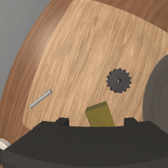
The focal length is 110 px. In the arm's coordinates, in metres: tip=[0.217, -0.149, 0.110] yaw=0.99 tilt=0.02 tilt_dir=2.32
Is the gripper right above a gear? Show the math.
Gear: at (114, 82)
Going straight down, the gripper lands at: (96, 119)
Error right in the picture ≈ 0.034 m
Error up in the picture ≈ 0.063 m
Picture right, in the arm's axes = (cos(yaw), sin(yaw)) = (cos(0.99), sin(0.99)) = (0.549, 0.836)
Picture up, in the arm's axes = (-sin(yaw), cos(yaw)) = (-0.836, 0.549)
Move = error right × picture right + error up × picture up = 0.034 × (0.549, 0.836) + 0.063 × (-0.836, 0.549) = (-0.034, 0.063) m
Target = tip + move = (0.217, -0.149) + (-0.034, 0.063) = (0.183, -0.086) m
Length of the move = √((-0.034)² + 0.063²) = 0.072 m
Lined up (within 0.02 m)? 0.072 ≥ 0.02, so no
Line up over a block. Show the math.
Block: at (99, 115)
Going straight down, the gripper lands at: (96, 119)
Error right in the picture ≈ 0.005 m
Error up in the picture ≈ 0.007 m
Picture right, in the arm's axes = (cos(yaw), sin(yaw)) = (cos(0.99), sin(0.99)) = (0.549, 0.836)
Picture up, in the arm's axes = (-sin(yaw), cos(yaw)) = (-0.836, 0.549)
Move = error right × picture right + error up × picture up = 0.005 × (0.549, 0.836) + 0.007 × (-0.836, 0.549) = (-0.003, 0.008) m
Target = tip + move = (0.217, -0.149) + (-0.003, 0.008) = (0.214, -0.141) m
Length of the move = √((-0.003)² + 0.008²) = 0.009 m
Lined up to begin with (within 0.02 m)? 0.009 < 0.02, so yes
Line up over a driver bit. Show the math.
Driver bit: at (40, 99)
Going straight down, the gripper lands at: (96, 119)
Error right in the picture ≈ -0.118 m
Error up in the picture ≈ 0.028 m
Picture right, in the arm's axes = (cos(yaw), sin(yaw)) = (cos(0.99), sin(0.99)) = (0.549, 0.836)
Picture up, in the arm's axes = (-sin(yaw), cos(yaw)) = (-0.836, 0.549)
Move = error right × picture right + error up × picture up = -0.118 × (0.549, 0.836) + 0.028 × (-0.836, 0.549) = (-0.088, -0.083) m
Target = tip + move = (0.217, -0.149) + (-0.088, -0.083) = (0.129, -0.232) m
Length of the move = √((-0.088)² + (-0.083)²) = 0.121 m
Lined up to begin with (within 0.02 m)? 0.121 ≥ 0.02, so no
